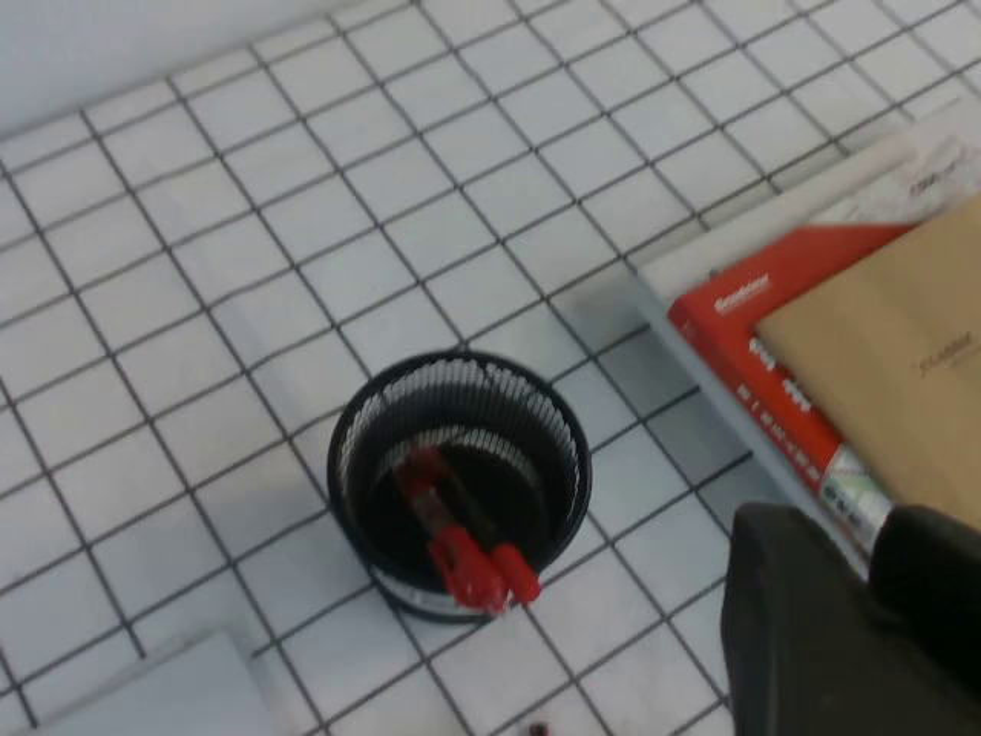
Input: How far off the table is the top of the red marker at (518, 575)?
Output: 11.9 cm
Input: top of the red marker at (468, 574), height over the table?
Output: 11.8 cm
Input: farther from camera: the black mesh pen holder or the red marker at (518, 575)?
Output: the black mesh pen holder
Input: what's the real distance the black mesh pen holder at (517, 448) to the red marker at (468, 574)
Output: 9.8 cm
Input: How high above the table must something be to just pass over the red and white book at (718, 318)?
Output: 5.0 cm
